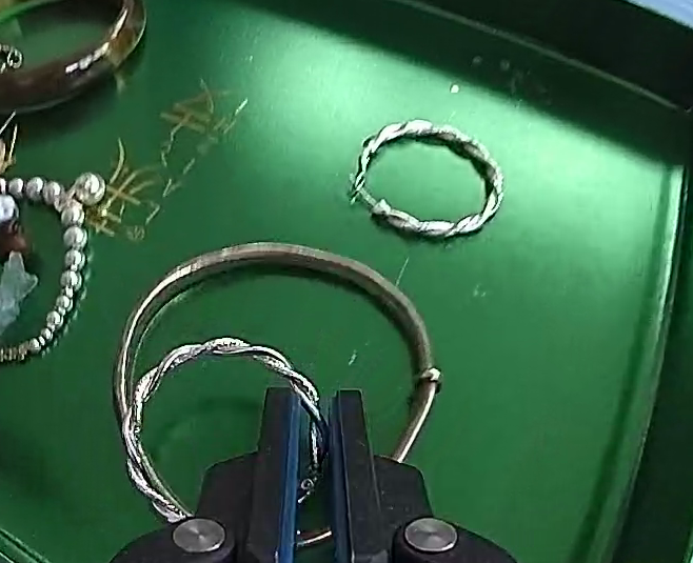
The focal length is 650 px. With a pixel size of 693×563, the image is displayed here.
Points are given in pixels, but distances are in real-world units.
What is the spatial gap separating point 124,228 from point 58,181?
0.027 m

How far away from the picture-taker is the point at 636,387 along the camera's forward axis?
0.473 feet

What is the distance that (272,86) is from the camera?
19.1 centimetres

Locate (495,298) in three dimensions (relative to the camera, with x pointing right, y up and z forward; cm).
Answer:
(3.6, -0.4, 15.6)

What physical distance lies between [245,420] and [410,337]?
4.2cm

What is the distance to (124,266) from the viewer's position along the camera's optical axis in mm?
152

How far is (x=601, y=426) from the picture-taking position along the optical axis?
14.0cm

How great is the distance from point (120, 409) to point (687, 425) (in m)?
0.116

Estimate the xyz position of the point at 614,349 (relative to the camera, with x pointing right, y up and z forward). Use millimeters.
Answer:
(66, -18, 151)

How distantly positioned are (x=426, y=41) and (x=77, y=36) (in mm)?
121

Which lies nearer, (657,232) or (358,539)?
(358,539)

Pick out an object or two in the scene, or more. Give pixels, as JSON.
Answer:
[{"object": "plain silver bangle", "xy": [278, 261]}, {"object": "twisted silver ring", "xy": [183, 395]}, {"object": "brown bangle", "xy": [46, 37]}]

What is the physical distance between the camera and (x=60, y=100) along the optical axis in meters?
0.178

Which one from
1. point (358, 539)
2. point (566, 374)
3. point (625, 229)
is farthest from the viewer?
point (625, 229)

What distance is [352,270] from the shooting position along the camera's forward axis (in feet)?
0.508

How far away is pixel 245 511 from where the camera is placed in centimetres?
8.8

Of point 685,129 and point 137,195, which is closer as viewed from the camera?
point 137,195

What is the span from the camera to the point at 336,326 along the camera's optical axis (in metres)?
0.148
